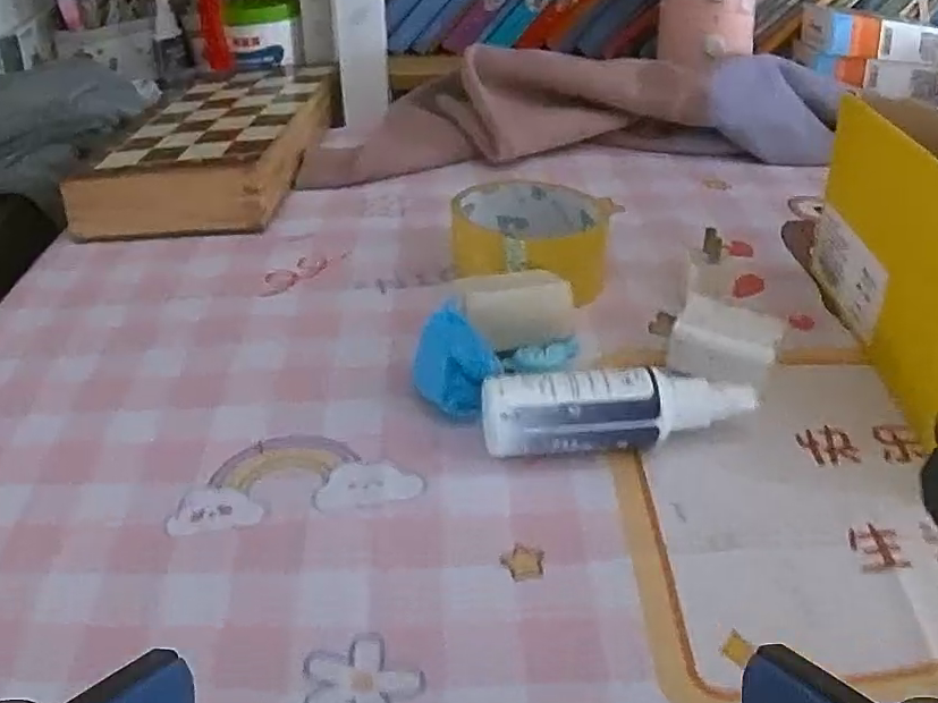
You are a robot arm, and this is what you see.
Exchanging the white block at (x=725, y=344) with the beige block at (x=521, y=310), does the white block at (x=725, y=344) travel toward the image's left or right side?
left
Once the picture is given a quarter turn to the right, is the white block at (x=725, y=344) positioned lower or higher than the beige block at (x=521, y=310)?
lower
